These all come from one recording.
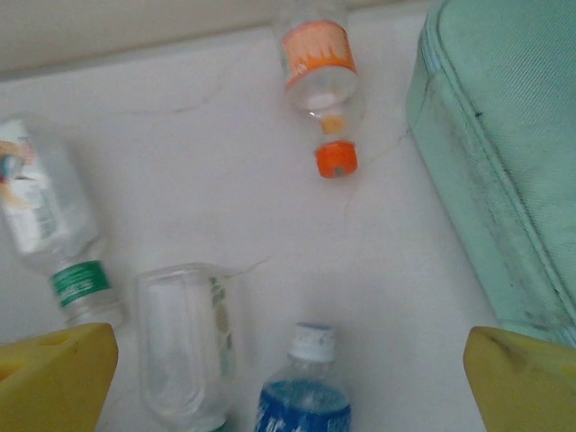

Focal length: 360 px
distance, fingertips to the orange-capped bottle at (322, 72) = 225 millimetres
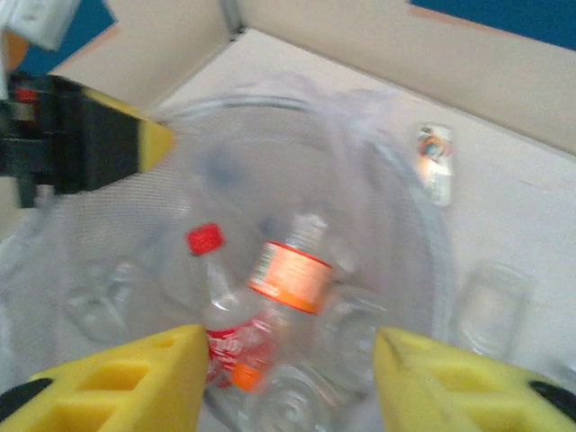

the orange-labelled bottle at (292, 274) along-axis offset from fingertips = 148 millimetres
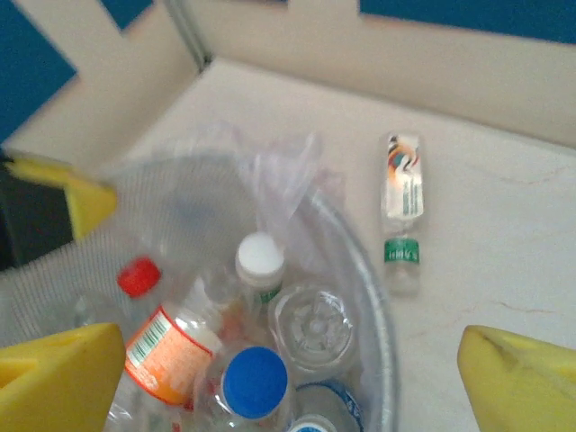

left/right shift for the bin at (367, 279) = right 36 millimetres
